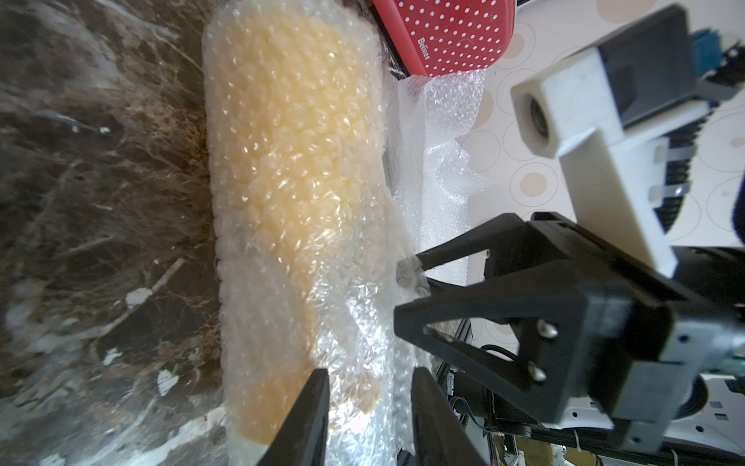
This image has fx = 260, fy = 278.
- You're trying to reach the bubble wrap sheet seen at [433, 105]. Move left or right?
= right
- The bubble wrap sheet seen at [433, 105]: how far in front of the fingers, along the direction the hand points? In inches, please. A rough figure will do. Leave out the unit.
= 11
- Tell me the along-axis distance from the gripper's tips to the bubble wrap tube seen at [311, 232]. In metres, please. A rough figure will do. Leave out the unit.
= 0.04
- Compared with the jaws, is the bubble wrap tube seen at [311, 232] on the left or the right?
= left
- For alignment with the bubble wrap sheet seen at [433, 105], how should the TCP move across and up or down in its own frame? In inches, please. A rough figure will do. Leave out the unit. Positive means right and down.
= [3, -3]
